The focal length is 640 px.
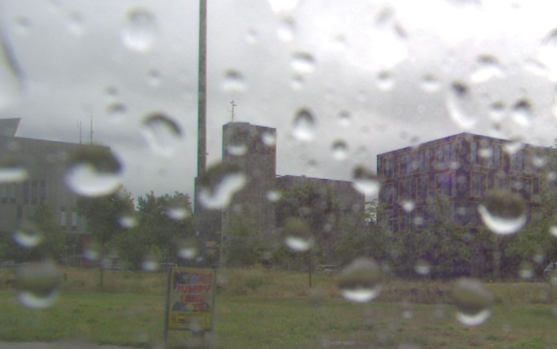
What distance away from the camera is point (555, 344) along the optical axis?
10113 mm

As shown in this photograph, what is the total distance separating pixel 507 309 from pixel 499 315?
9.25ft

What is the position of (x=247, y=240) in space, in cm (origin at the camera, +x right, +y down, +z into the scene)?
(-332, 699, 7219)

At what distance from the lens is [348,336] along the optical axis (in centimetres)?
1071

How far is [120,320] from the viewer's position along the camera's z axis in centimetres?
1510

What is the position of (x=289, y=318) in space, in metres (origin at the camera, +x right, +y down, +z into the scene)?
(0.25, 3.20, 14.72)

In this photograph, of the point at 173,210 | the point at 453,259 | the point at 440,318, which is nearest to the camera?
the point at 440,318

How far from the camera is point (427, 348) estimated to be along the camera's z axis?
9641 millimetres

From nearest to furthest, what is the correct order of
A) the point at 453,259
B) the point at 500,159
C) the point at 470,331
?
the point at 470,331 < the point at 453,259 < the point at 500,159

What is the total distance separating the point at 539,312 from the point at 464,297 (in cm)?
420

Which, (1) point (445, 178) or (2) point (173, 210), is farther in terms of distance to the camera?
(1) point (445, 178)

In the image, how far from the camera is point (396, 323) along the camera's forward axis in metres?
13.6

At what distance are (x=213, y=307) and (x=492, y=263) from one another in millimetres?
66056

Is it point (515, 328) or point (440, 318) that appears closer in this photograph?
point (515, 328)

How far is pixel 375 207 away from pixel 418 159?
30.9 metres

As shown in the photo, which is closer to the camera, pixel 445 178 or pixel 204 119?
pixel 204 119

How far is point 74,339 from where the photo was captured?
11.7 m

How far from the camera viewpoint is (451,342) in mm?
10115

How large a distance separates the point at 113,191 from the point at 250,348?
26.1m

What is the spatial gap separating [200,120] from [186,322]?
2.91 m

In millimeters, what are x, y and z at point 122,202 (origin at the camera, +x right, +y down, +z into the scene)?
(-7463, 1444, 33588)

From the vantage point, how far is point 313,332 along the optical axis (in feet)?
36.7

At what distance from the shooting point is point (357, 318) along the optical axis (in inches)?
605
